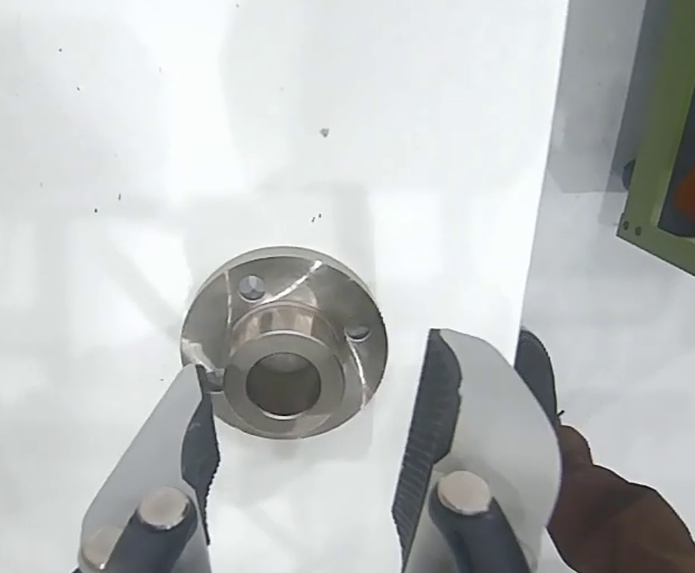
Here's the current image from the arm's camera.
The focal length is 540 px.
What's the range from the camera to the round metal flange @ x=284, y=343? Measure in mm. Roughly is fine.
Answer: 130
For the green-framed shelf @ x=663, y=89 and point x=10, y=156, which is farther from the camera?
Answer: green-framed shelf @ x=663, y=89
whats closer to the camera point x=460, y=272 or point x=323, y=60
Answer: point x=323, y=60
